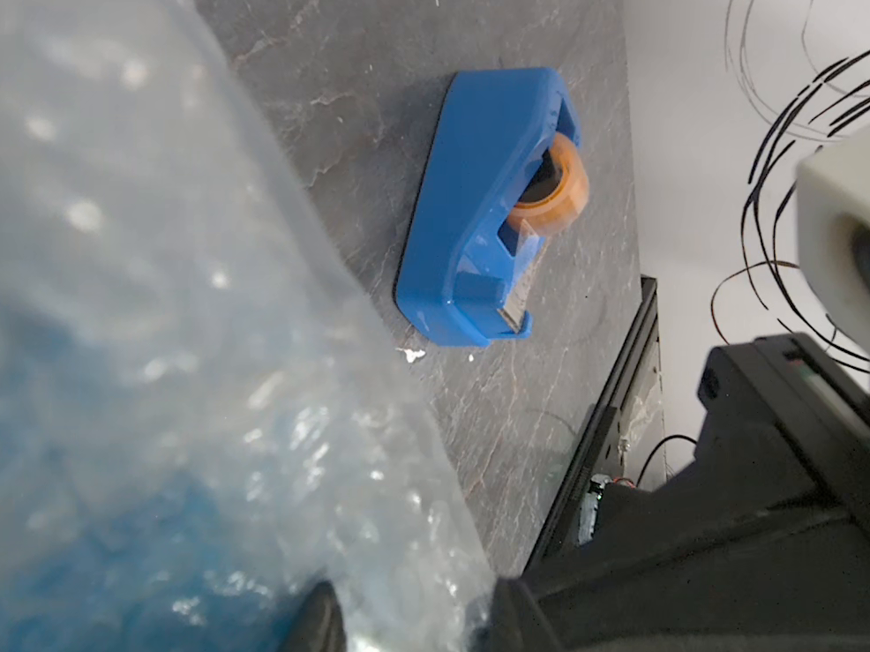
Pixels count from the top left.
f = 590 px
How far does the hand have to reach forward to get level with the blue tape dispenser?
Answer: 16.5 centimeters in the pointing direction.
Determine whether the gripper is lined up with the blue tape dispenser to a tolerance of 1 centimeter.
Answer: no
